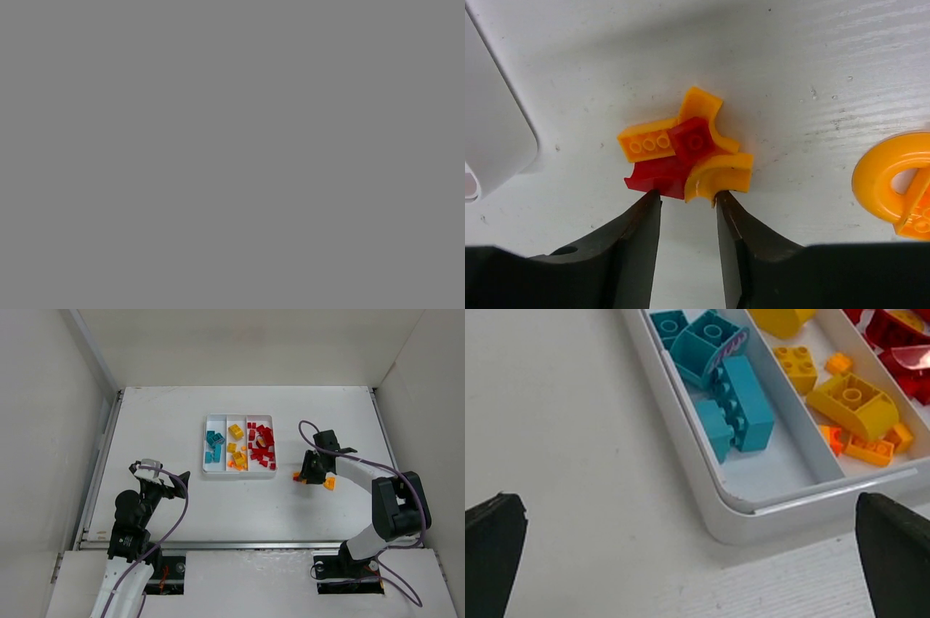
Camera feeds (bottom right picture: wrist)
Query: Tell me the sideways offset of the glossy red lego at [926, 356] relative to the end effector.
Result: 17.8 cm right, roughly.
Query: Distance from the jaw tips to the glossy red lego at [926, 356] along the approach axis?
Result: Still 24.6 cm.
